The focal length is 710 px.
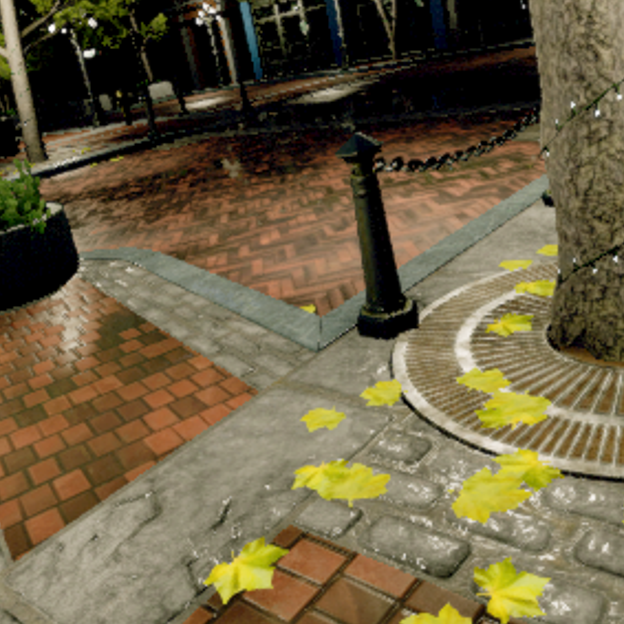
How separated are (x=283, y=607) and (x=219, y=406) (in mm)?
1154

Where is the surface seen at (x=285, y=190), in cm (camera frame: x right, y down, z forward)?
(-28, -130, 735)

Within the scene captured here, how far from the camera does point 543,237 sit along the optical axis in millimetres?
3963

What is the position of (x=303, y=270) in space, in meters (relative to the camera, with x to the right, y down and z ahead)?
(-0.06, -0.30, 4.73)

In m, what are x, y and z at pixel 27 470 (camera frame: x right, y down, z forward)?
(-1.07, 0.59, 2.72)

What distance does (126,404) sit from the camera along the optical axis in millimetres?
3075

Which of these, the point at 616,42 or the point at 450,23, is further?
the point at 450,23

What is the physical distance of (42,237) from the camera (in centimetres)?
454

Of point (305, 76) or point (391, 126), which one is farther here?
point (305, 76)

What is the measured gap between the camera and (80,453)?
276 cm

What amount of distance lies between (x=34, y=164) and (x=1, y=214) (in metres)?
10.5

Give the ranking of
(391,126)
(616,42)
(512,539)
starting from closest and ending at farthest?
(512,539) < (616,42) < (391,126)

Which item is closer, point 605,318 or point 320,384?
point 605,318

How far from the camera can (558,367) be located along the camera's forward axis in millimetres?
2579

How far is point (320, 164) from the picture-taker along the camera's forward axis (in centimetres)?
843

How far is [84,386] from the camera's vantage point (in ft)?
10.9

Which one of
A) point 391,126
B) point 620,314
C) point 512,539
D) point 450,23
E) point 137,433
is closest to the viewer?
point 512,539

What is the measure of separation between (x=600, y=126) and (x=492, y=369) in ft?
3.09

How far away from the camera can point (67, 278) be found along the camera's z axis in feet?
15.7

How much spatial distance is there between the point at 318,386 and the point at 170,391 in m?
0.70

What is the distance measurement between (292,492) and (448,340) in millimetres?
1065

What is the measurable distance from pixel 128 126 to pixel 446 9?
1375 centimetres

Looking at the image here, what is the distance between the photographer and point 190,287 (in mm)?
4321
